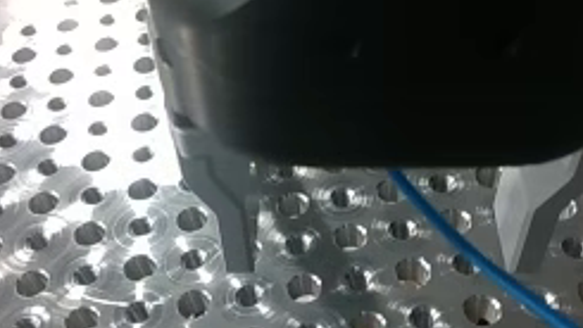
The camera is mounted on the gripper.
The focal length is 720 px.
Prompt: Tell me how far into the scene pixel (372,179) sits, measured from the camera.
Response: 8.1 inches.

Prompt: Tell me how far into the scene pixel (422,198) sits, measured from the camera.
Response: 7.7 inches.

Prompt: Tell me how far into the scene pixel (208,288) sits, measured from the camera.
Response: 7.3 inches.

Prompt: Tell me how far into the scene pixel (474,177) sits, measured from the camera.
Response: 7.9 inches.

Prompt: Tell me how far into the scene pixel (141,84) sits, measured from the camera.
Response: 9.7 inches.

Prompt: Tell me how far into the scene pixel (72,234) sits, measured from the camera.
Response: 8.0 inches.

